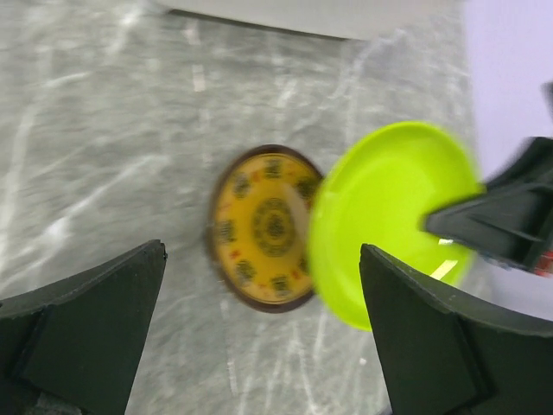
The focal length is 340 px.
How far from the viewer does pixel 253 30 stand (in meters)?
0.325

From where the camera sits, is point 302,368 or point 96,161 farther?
point 302,368

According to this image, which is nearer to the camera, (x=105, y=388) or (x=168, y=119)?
(x=105, y=388)

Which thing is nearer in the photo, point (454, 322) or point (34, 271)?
point (454, 322)

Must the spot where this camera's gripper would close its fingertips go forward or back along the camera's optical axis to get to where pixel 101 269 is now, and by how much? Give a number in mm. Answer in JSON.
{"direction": "back", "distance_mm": 43}

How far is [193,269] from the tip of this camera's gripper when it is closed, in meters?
0.137

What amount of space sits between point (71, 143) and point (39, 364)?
18.8 centimetres

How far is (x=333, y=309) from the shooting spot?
0.730 feet

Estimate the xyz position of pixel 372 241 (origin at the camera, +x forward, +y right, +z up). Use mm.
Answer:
(248, 72, -23)

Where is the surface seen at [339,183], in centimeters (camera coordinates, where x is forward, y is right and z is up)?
(21.4, 4.0, 1.6)

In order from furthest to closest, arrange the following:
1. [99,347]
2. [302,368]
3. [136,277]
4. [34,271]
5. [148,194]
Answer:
[302,368] → [148,194] → [34,271] → [136,277] → [99,347]

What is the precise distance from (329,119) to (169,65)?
0.189 meters

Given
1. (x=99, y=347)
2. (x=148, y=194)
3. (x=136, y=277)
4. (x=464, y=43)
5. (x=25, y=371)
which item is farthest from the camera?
(x=464, y=43)

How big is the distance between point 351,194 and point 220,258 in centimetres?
11.6

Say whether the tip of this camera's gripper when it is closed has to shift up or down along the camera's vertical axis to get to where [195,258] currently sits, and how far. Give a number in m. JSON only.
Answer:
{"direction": "down", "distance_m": 0.022}

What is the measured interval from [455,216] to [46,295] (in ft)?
0.844

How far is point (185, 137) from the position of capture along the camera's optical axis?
27.3cm

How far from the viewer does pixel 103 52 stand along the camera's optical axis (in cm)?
23.7

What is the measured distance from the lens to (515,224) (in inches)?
9.85

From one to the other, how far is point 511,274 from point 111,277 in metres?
0.801

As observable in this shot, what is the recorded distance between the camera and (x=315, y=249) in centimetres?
20.8

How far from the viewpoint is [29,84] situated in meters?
0.208

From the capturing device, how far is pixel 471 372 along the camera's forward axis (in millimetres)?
65

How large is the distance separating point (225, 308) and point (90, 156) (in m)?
0.157

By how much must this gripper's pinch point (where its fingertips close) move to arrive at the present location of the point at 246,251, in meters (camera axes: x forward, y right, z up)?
(0.148, -0.019, -0.019)

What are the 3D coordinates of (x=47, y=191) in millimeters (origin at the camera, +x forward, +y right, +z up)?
(210, -143, 11)

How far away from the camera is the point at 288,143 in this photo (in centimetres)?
34.3
